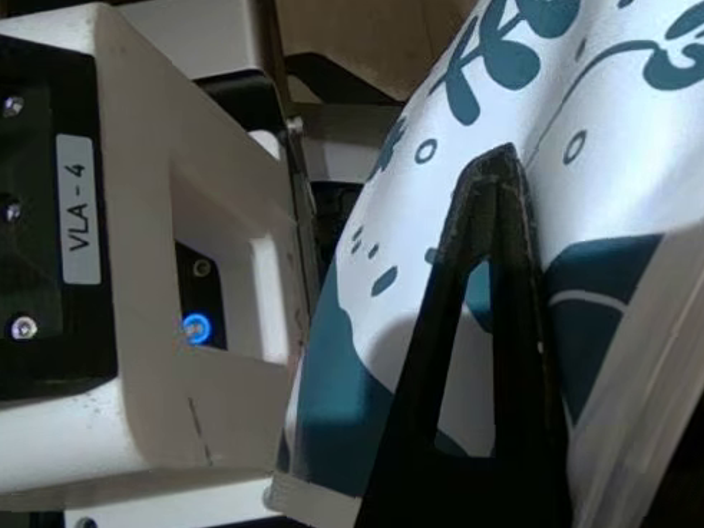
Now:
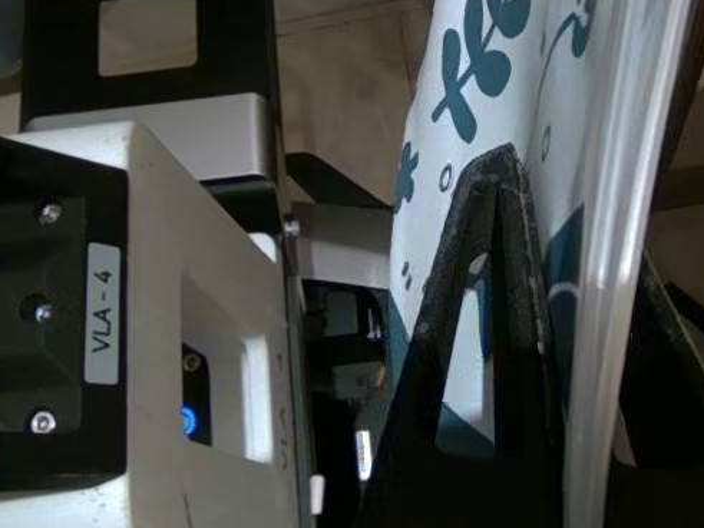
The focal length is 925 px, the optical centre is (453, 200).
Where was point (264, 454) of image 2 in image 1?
[280, 355]
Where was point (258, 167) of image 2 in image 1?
[254, 61]
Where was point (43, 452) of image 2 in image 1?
[24, 358]
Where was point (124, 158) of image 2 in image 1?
[89, 42]
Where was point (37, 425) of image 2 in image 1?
[19, 331]
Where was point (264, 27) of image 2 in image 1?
out of view
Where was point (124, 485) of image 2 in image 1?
[116, 389]
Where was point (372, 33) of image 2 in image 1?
out of view
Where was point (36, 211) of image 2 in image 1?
out of view
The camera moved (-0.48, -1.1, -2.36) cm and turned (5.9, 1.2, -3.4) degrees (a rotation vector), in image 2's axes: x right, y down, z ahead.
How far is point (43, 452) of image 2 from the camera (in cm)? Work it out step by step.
Same point in image 1: (24, 358)
Lens distortion: small
Corrected for the turn = (24, 358) rotated by (-5.9, -1.2, 3.4) degrees = (-21, 433)
Parallax in x = -21 − 43 = -64 px
Pixels from centre = -21 − 453 = -474 px
Depth = (focal length × move right − pixels from centre × move ahead) ÷ parallax = (925 × (-0.48) − (-474) × (-2.36)) ÷ (-64) = (-444 − 1118.64) ÷ (-64) = -1562.64 ÷ (-64) = 24.4 cm
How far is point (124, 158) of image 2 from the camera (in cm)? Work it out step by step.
Same point in image 1: (89, 42)
Lens distortion: small
Corrected for the turn = (89, 42) rotated by (-5.9, -1.2, 3.4) degrees = (79, 116)
Parallax in x = 79 − 124 = -45 px
Pixels from centre = 79 − 453 = -374 px
Depth = (focal length × move right − pixels from centre × move ahead) ÷ parallax = (925 × (-0.48) − (-374) × (-2.36)) ÷ (-45) = (-444 − 882.64) ÷ (-45) = -1326.64 ÷ (-45) = 29.5 cm
